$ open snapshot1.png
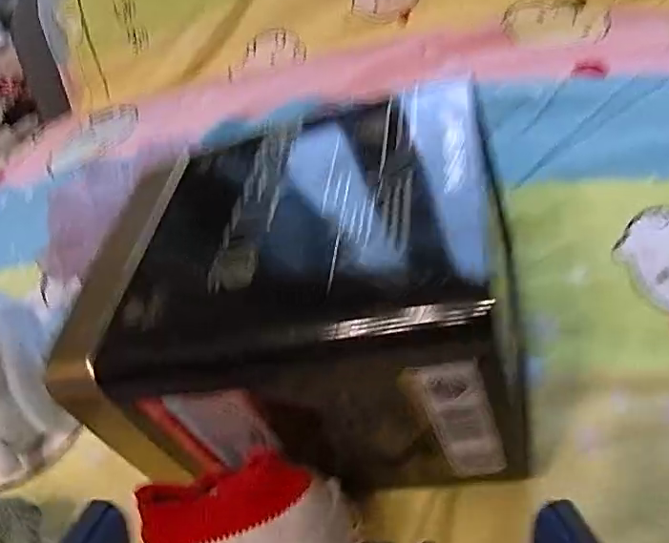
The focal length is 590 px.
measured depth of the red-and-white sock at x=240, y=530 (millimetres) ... 163
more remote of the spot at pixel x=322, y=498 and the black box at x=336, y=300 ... spot at pixel x=322, y=498
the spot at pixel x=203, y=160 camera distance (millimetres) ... 229
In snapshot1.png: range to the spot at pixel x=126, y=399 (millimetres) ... 168
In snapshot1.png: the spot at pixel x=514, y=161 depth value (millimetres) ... 312
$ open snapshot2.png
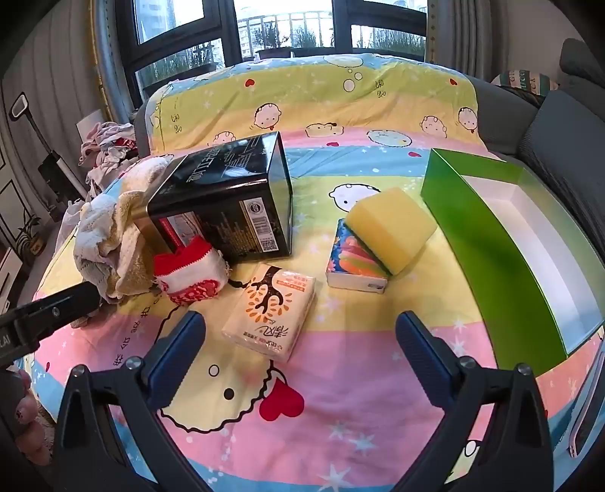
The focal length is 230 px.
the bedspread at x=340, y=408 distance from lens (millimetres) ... 130
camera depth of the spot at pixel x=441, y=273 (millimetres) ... 199
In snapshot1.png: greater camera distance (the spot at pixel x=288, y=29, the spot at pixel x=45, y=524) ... spot at pixel x=288, y=29
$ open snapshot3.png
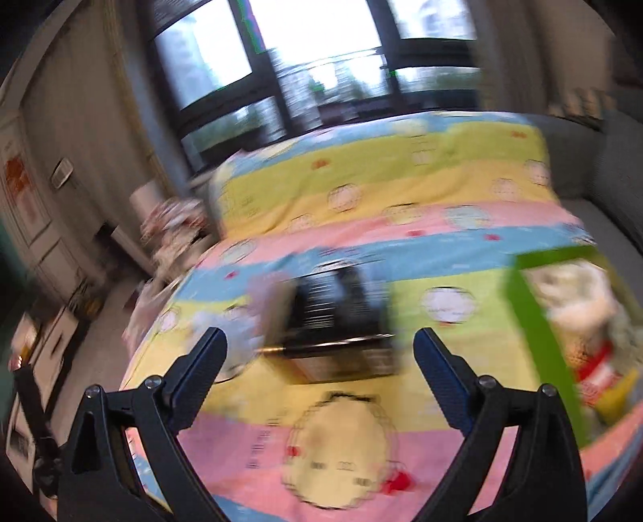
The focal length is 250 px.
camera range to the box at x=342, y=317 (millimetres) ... 251
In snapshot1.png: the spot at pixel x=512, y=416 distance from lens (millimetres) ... 151
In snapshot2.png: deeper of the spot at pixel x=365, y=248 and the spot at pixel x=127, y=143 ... spot at pixel x=127, y=143
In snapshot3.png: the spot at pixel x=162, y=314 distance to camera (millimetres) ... 494
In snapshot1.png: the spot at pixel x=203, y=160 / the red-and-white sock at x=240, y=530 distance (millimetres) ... 141
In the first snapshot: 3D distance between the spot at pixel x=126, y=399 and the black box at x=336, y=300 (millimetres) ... 76
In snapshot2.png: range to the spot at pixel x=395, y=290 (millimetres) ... 195
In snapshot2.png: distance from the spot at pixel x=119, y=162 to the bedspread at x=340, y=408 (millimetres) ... 845
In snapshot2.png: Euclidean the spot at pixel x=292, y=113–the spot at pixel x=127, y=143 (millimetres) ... 566
